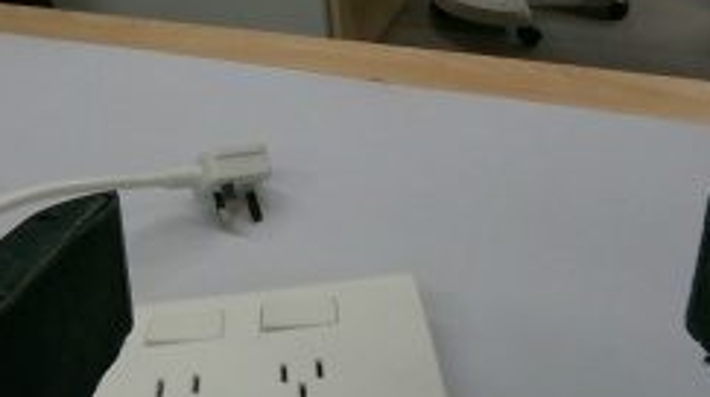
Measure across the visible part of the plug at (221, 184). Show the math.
Real size ≈ 3.3 cm
Opposite edges: (194, 187), (261, 181)
Size in pixels = √((261 - 194)² + (187 - 181)²) = 67 px
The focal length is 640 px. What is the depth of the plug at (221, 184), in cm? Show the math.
Depth = focal length × real size / size in pixels = 640 × 3.3 / 67 = 31.5 cm
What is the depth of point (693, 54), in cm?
168.9
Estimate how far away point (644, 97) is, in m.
0.44
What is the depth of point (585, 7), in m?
1.98
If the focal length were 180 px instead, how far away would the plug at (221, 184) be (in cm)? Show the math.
Depth = focal length × real size / size in pixels = 180 × 3.3 / 67 = 8.9 cm
